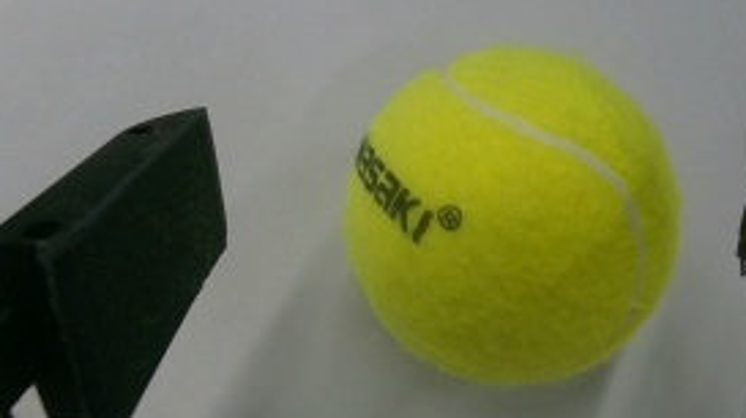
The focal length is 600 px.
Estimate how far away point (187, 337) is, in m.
0.14
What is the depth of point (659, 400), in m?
0.14
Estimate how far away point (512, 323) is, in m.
0.10
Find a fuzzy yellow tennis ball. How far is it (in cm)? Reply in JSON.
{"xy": [515, 214], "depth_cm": 9.1}
